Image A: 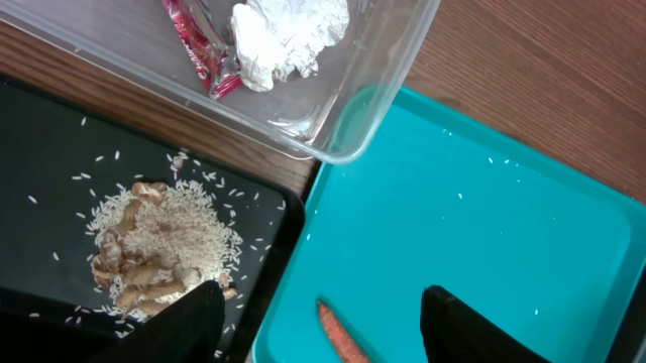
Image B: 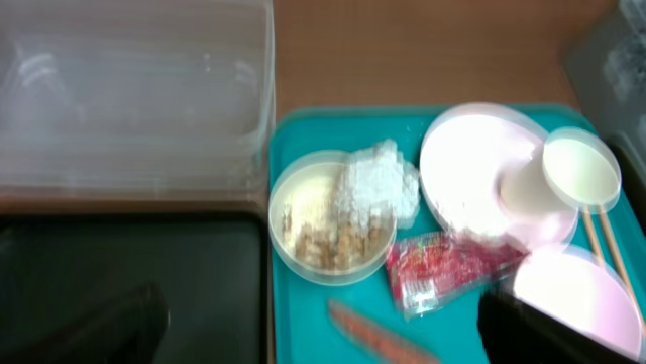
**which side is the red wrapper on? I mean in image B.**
Right

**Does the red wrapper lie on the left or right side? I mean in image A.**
Left

